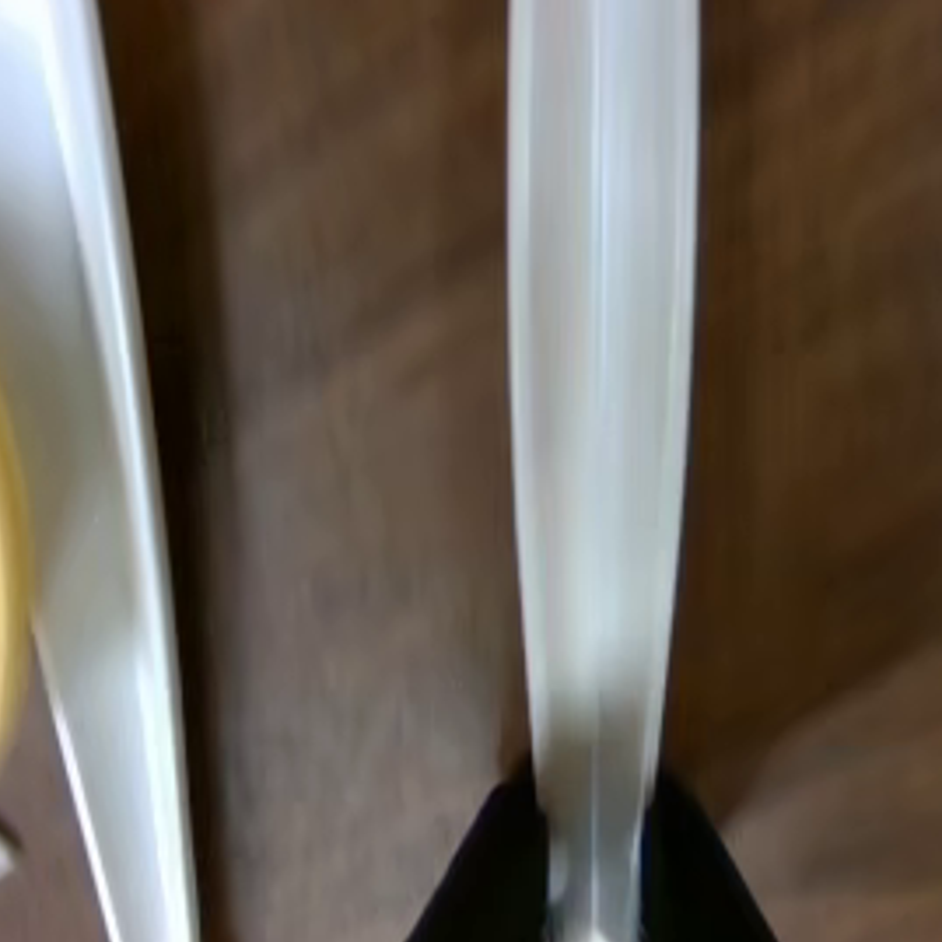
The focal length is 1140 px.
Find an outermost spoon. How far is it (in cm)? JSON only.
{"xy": [607, 40], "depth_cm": 6.5}
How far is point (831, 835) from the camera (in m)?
0.095
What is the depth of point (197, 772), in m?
0.095
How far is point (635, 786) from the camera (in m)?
0.092
